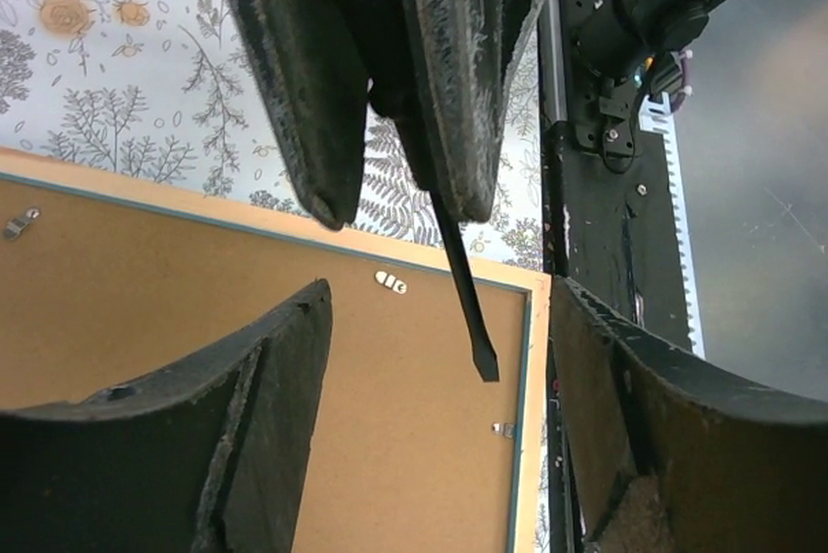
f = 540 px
Please report the distance between the lens and the small metal clip at <17, 224>. [cm] Round it. Return JSON.
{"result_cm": 29}
left or right of the gripper, the small metal clip at <17, 224>? Return JSON.
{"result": "left"}
